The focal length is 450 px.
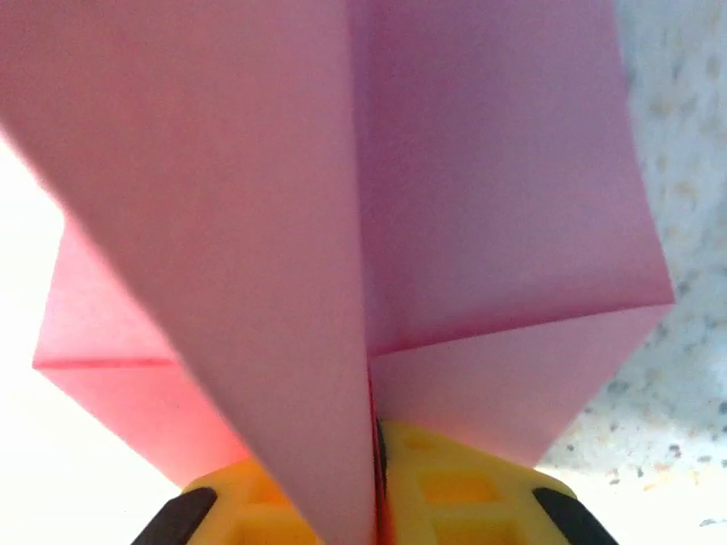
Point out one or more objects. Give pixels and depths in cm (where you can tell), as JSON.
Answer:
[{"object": "speckled table", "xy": [680, 172], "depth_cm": 6.7}, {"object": "paper plane", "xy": [342, 227]}]

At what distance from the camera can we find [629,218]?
0.07 meters

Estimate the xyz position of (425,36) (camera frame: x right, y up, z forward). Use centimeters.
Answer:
(0.9, 3.6, 6.7)

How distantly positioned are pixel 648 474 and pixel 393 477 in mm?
58

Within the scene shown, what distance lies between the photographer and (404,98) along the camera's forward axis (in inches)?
2.74

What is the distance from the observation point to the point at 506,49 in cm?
6.5

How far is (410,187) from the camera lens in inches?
2.89

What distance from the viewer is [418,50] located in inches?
2.65

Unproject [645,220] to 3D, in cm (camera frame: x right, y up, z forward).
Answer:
(4.5, 0.9, 7.0)

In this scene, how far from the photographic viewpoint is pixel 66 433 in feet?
0.41

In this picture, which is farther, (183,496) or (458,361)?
(458,361)

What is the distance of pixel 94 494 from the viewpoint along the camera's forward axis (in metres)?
0.14

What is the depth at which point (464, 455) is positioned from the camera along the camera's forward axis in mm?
72

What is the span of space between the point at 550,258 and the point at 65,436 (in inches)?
5.43

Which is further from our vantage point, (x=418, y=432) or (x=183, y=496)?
(x=418, y=432)

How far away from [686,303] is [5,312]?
0.496 ft
